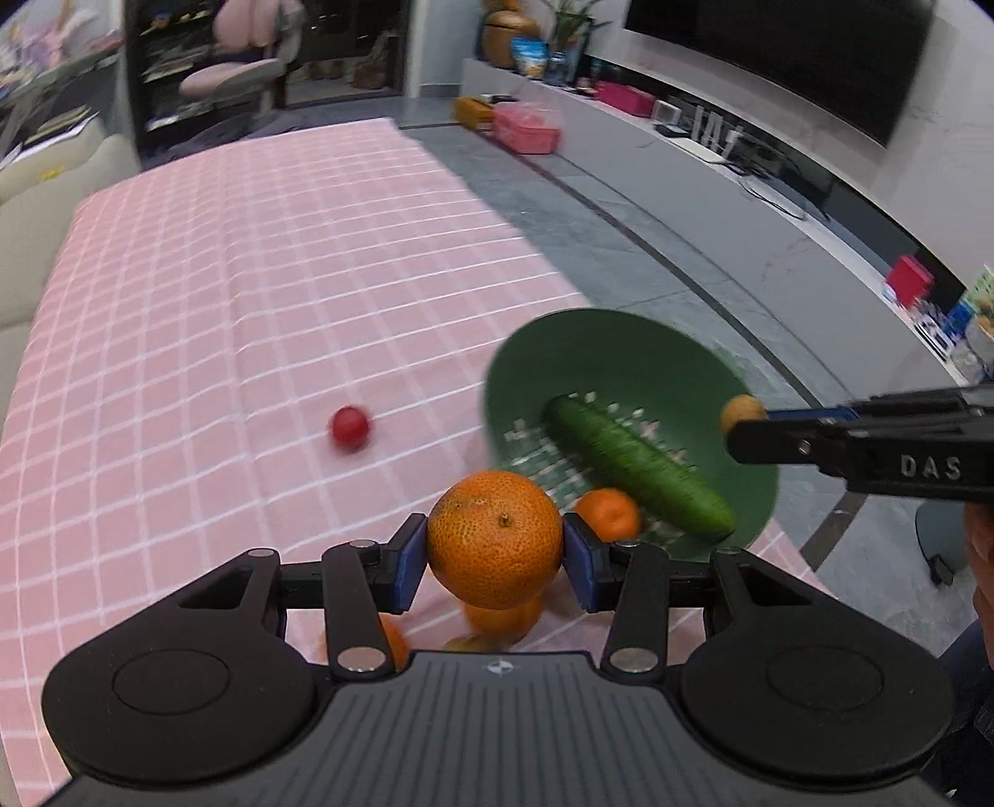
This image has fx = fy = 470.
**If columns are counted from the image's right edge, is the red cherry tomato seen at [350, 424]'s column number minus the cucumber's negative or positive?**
positive

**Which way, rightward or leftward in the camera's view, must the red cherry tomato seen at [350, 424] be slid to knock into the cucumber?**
rightward

